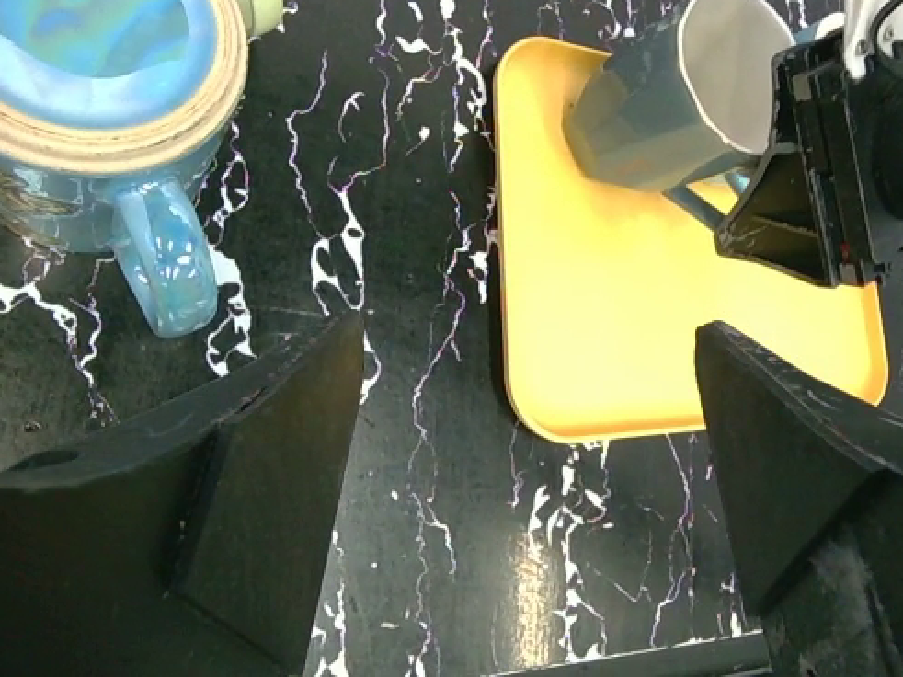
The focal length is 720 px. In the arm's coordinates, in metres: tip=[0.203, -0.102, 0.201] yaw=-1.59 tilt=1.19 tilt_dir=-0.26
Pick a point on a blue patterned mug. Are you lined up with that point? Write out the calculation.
Blue patterned mug: pixel (91, 35)
Where the gripper would land if lowered straight down: (305, 383)
Gap right in the image ~ -0.093 m
Gap up in the image ~ 0.082 m
Image right, in the arm's axes = (cos(yaw), sin(yaw)) = (cos(-1.59), sin(-1.59)) = (-0.019, -1.000)
Image up, in the arm's axes = (-sin(yaw), cos(yaw)) = (1.000, -0.019)
Move = gap right * image right + gap up * image up = -0.093 * (-0.019, -1.000) + 0.082 * (1.000, -0.019) = (0.084, 0.091) m
New position = tip + move = (0.203, -0.102) + (0.084, 0.091) = (0.287, -0.011) m
Length of the move = sqrt(0.084**2 + 0.091**2) = 0.124 m
Lined up (within 0.02 m)? 0.124 >= 0.02, so no
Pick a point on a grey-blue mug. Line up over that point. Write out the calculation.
Grey-blue mug: pixel (661, 100)
Where the gripper would land if lowered straight down: (305, 383)
Gap right in the image ~ 0.120 m
Gap up in the image ~ 0.125 m
Image right, in the arm's axes = (cos(yaw), sin(yaw)) = (cos(-1.59), sin(-1.59)) = (-0.019, -1.000)
Image up, in the arm's axes = (-sin(yaw), cos(yaw)) = (1.000, -0.019)
Move = gap right * image right + gap up * image up = 0.120 * (-0.019, -1.000) + 0.125 * (1.000, -0.019) = (0.123, -0.122) m
New position = tip + move = (0.203, -0.102) + (0.123, -0.122) = (0.326, -0.224) m
Length of the move = sqrt(0.123**2 + (-0.122)**2) = 0.173 m
Lined up already (within 0.02 m)? 0.173 >= 0.02, so no
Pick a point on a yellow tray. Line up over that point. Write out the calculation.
Yellow tray: pixel (633, 330)
Where the gripper would land if lowered straight down: (305, 383)
Gap right in the image ~ 0.178 m
Gap up in the image ~ 0.038 m
Image right, in the arm's axes = (cos(yaw), sin(yaw)) = (cos(-1.59), sin(-1.59)) = (-0.019, -1.000)
Image up, in the arm's axes = (-sin(yaw), cos(yaw)) = (1.000, -0.019)
Move = gap right * image right + gap up * image up = 0.178 * (-0.019, -1.000) + 0.038 * (1.000, -0.019) = (0.035, -0.179) m
New position = tip + move = (0.203, -0.102) + (0.035, -0.179) = (0.238, -0.281) m
Length of the move = sqrt(0.035**2 + (-0.179)**2) = 0.182 m
Lined up already (within 0.02 m)? 0.182 >= 0.02, so no
